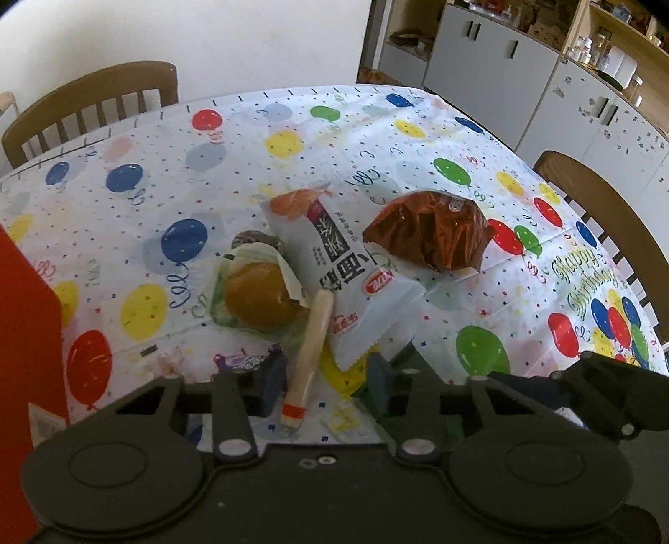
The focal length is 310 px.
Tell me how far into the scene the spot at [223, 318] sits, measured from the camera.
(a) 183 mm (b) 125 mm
(a) 183 mm
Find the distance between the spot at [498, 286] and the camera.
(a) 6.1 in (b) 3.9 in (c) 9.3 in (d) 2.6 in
(c) 9.3 in
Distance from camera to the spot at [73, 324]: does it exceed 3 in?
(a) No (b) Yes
(b) Yes
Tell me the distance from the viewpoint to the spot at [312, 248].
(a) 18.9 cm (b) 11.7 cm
(a) 18.9 cm
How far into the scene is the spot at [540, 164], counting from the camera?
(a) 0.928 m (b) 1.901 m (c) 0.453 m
(c) 0.453 m
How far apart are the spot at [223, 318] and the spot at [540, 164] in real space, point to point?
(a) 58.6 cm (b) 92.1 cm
(a) 58.6 cm
